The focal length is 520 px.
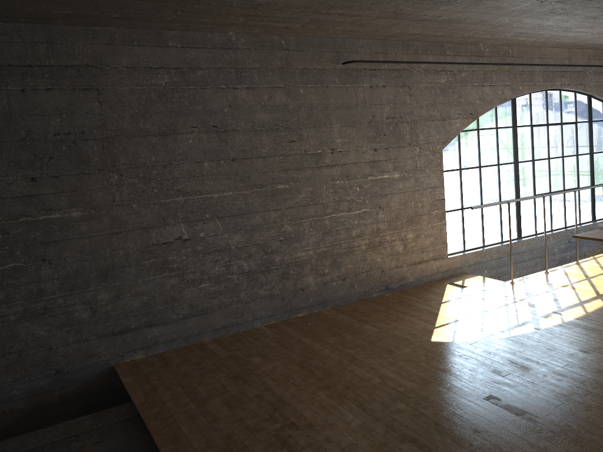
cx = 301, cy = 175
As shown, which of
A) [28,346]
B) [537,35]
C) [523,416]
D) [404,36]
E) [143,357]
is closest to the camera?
[523,416]

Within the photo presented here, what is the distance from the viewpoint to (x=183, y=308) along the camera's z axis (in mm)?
4169

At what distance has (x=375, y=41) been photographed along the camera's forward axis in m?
5.08

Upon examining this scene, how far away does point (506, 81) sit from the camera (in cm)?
603

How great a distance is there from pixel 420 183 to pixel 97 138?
3186mm

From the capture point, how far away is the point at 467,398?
10.0 feet

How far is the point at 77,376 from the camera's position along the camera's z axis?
12.4ft

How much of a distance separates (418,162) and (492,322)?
1801mm

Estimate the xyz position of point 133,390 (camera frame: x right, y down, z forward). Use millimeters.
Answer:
(-1119, 1432, 3460)

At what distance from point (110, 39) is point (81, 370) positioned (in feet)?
8.02

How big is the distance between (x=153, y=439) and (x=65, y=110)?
2270 millimetres

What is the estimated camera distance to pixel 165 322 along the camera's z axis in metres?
4.10

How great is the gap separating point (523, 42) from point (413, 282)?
2.97 meters

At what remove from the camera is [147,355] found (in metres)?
4.04

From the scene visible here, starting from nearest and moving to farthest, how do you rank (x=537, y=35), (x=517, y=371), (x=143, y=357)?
(x=517, y=371) < (x=143, y=357) < (x=537, y=35)

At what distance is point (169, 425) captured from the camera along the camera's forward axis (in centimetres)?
298

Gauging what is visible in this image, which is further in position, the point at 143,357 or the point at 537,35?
the point at 537,35

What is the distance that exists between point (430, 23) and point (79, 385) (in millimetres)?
4017

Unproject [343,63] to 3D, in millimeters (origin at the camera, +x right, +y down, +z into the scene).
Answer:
(388, -1044, 4858)

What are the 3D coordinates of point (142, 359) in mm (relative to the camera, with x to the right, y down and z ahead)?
(-1218, 1406, 3973)

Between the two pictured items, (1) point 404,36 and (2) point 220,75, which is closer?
(2) point 220,75

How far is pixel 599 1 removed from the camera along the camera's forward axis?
4.13 m

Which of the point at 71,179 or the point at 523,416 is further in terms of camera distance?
the point at 71,179
